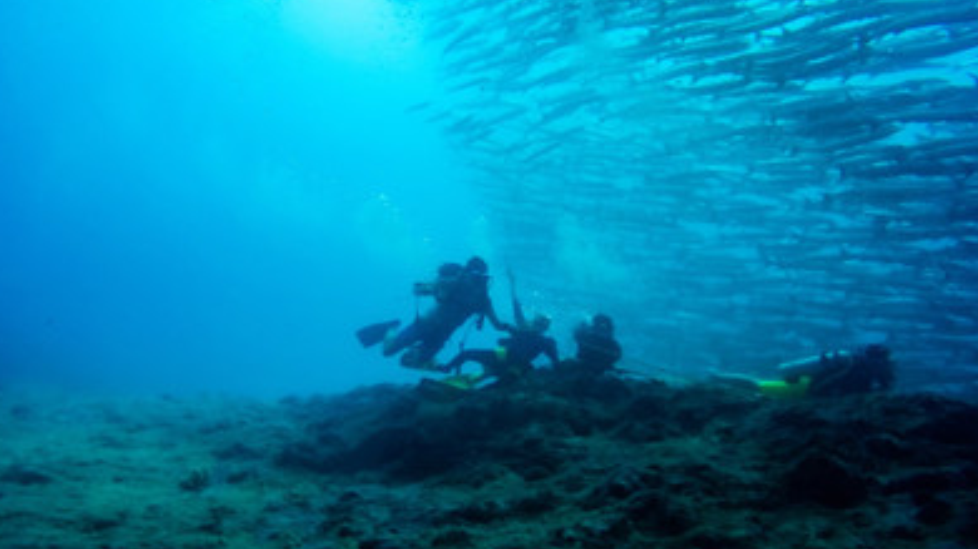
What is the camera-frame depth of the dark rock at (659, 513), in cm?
324.4
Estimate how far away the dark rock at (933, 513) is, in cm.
294.3
